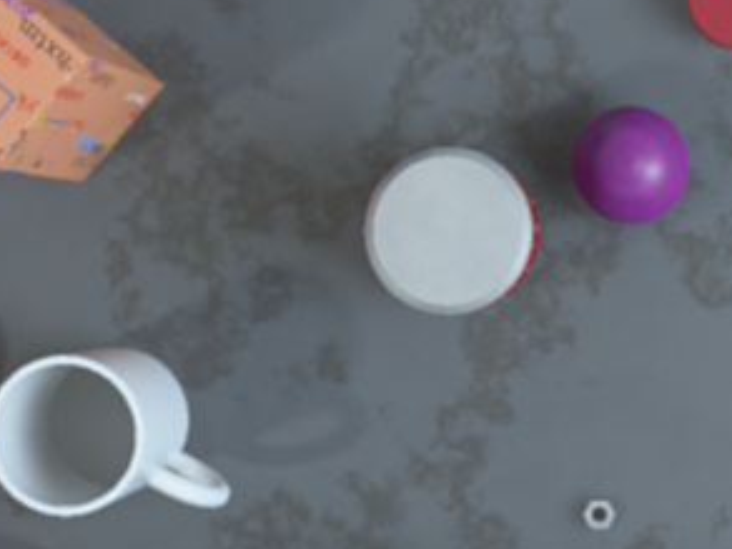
Is the mug located at 91,434 less than 200 centimetres out from the lens?
yes
Find the depth of the surface at 497,389. No need to be exact. Spell it out.
one hundred fifteen centimetres
What is the true 3D distance from the surface at 28,417 to the mug located at 91,434? No need to be exact. Spell it out.
five centimetres
